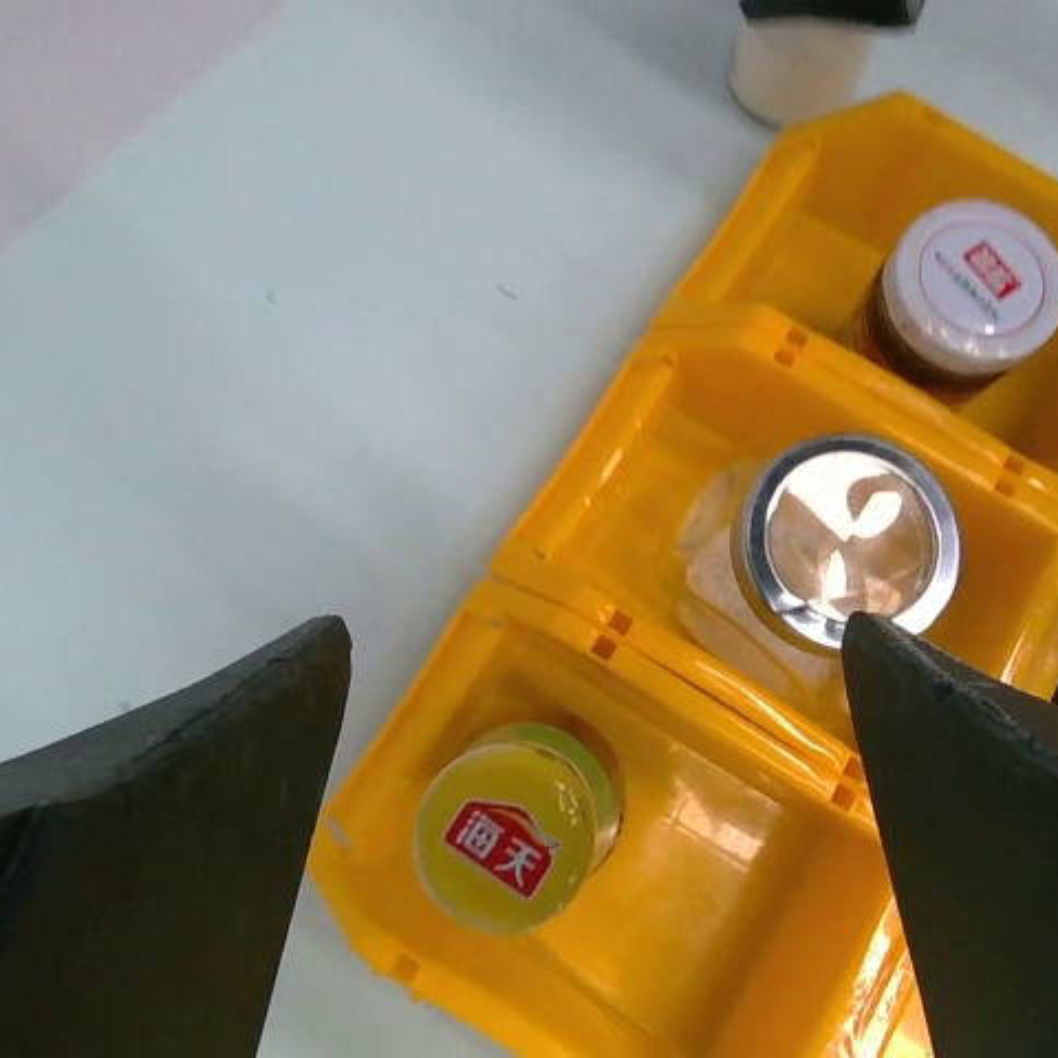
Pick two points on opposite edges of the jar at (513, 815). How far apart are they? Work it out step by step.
True size ≈ 4.9 cm
Edge pixels: (456, 758), (580, 882)
Apparent size = √((580 − 456)² + (882 − 758)²) = 175 px
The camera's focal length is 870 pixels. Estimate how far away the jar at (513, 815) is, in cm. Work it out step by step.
Depth = focal length × true size / apparent size = 870 × 4.9 / 175 = 24.4 cm
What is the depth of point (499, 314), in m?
0.390
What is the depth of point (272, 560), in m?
0.355
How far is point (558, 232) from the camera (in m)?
0.402
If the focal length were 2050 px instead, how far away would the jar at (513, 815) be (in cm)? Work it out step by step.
Depth = focal length × true size / apparent size = 2050 × 4.9 / 175 = 57.4 cm
